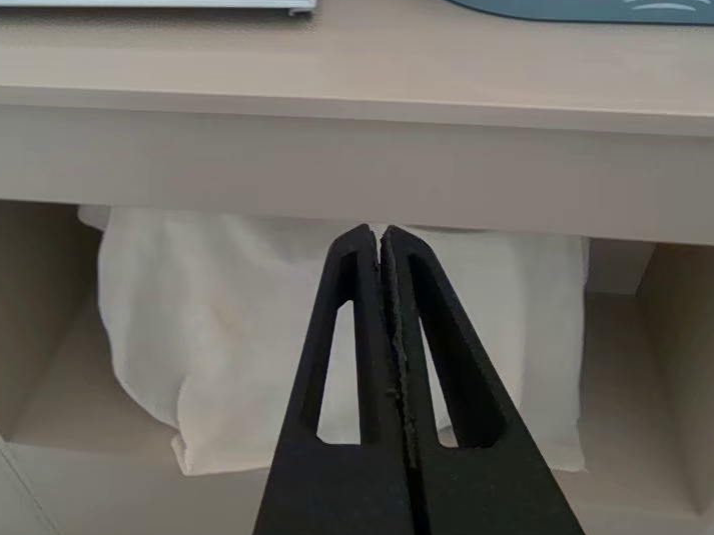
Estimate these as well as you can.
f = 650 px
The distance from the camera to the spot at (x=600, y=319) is 944mm.
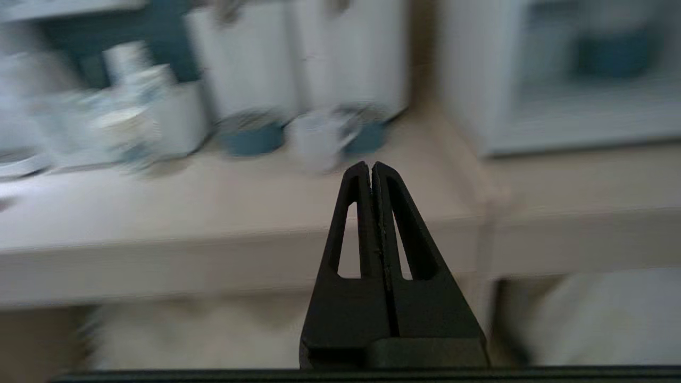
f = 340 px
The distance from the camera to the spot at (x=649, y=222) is 391mm.
